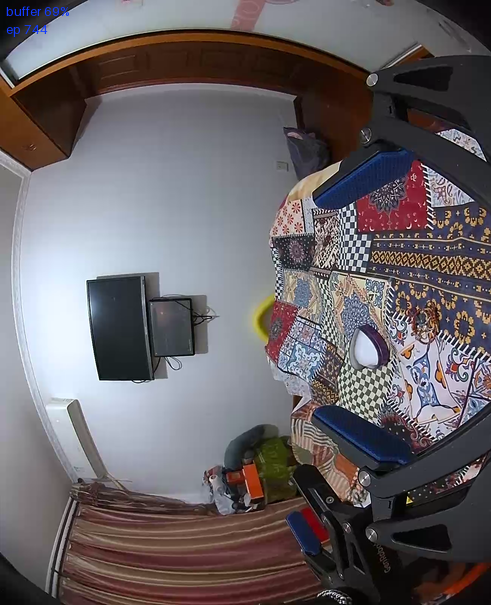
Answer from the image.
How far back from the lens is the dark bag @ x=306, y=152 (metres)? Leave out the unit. 1.33
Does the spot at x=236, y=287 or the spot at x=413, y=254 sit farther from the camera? spot at x=236, y=287
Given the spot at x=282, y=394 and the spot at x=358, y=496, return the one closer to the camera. spot at x=358, y=496
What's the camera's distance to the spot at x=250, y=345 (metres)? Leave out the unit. 1.72
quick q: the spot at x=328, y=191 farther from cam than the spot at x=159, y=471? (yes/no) no
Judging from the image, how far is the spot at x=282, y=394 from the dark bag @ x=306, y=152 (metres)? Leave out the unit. 1.87
